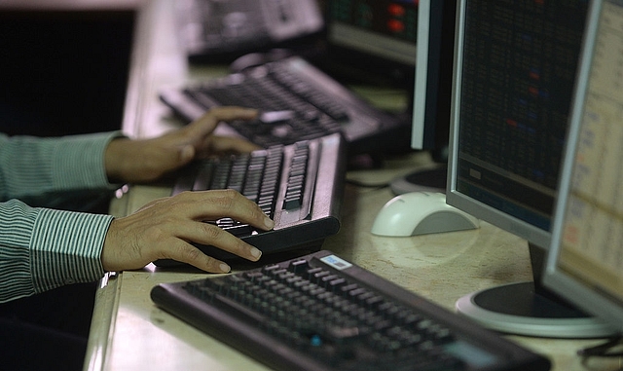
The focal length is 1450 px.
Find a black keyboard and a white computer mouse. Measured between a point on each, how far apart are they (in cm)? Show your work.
Black keyboard: pixel (293, 107), depth ~ 225.6 cm
White computer mouse: pixel (421, 215), depth ~ 180.0 cm
Offset across the image ~ 22.8 cm
Depth offset = 225.6 - 180.0 = 45.6 cm
Straight-line distance = sqrt(offset across the image**2 + depth offset**2) = sqrt(22.8**2 + 45.6**2) = 51.0 cm
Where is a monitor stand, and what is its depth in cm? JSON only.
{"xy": [531, 310], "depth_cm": 153.6}
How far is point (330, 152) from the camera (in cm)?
195.3
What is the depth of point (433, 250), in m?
1.754
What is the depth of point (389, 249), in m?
1.761
